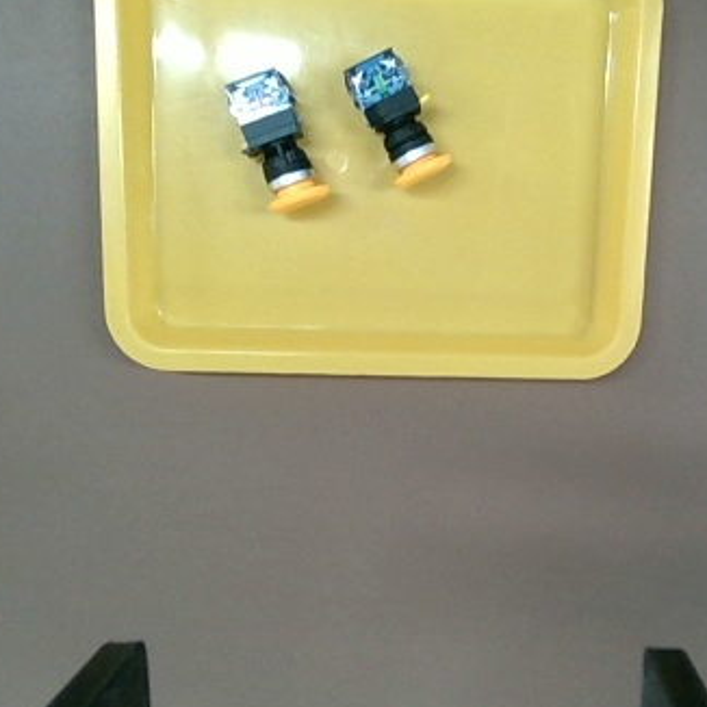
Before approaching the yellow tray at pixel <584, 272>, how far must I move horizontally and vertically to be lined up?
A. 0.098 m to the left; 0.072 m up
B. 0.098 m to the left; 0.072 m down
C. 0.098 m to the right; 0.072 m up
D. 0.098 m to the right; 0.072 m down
C

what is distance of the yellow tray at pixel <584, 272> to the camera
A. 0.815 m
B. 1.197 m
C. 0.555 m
C

